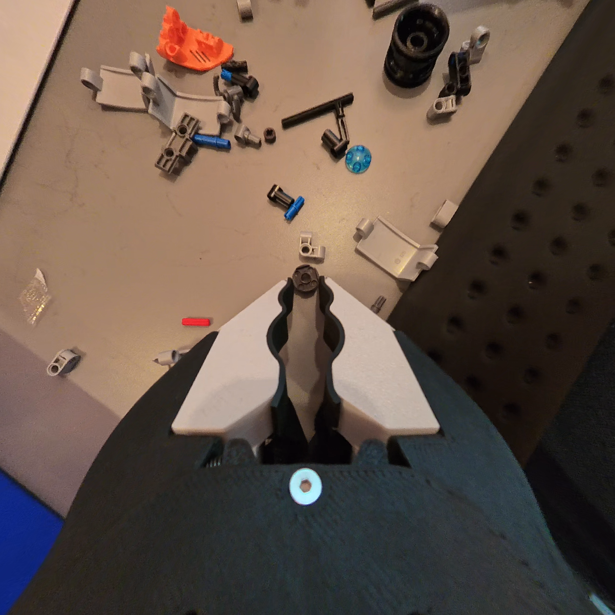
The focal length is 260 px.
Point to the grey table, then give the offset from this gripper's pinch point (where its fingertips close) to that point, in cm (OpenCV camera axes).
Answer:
(133, 216), offset (-11.0, -4.2, 1.1)

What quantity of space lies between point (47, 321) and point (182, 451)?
0.169 m

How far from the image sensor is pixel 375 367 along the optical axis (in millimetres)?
80

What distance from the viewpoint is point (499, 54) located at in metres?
0.161

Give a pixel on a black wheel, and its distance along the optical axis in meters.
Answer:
[416,45], 0.154 meters

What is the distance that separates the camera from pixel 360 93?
163mm

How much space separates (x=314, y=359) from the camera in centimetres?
15.7

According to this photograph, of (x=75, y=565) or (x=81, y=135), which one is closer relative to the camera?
(x=75, y=565)

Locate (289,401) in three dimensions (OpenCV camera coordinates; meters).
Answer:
(-0.011, 0.056, 0.154)

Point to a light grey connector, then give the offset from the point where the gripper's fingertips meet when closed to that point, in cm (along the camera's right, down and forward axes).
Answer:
(311, 248), offset (0.2, -2.0, 0.1)

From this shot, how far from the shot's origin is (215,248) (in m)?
0.161

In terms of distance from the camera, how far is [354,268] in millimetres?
159

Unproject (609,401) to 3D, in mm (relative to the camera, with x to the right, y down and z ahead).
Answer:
(164, 51, 140)

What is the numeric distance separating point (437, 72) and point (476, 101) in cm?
3.0

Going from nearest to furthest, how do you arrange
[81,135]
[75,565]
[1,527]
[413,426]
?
1. [75,565]
2. [413,426]
3. [1,527]
4. [81,135]

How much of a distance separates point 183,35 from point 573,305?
27.6cm

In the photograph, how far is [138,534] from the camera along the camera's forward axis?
0.043 meters

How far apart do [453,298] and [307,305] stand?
80mm

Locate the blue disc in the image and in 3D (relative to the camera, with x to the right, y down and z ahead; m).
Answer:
(358, 158), at (0.031, -0.092, 0.159)

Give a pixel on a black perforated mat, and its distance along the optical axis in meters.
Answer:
[532, 233], 0.136 meters

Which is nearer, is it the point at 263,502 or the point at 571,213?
the point at 263,502

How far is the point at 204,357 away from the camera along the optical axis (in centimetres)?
8.3
